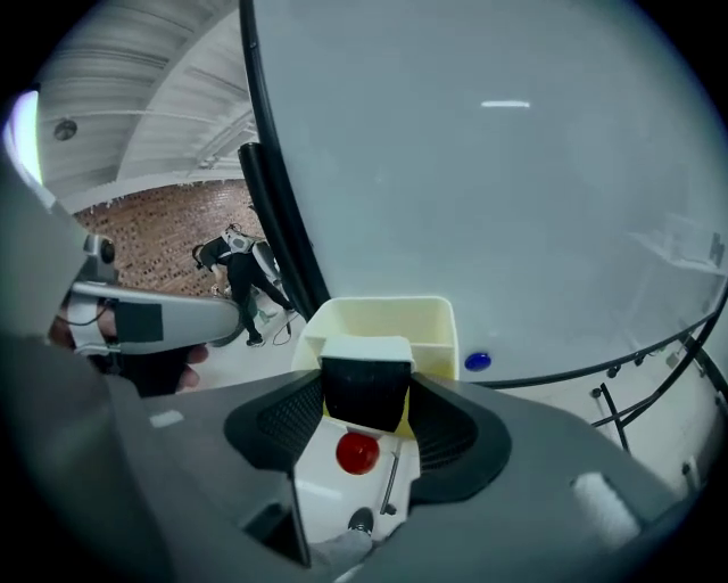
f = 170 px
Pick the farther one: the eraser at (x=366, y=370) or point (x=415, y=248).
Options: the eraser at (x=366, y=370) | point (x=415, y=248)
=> point (x=415, y=248)
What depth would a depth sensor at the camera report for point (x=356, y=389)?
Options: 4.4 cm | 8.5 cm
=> 8.5 cm
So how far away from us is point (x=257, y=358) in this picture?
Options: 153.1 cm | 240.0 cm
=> 153.1 cm
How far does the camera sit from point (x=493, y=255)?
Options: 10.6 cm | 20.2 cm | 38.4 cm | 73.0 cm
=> 10.6 cm
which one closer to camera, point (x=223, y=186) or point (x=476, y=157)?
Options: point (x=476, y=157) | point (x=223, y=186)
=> point (x=476, y=157)
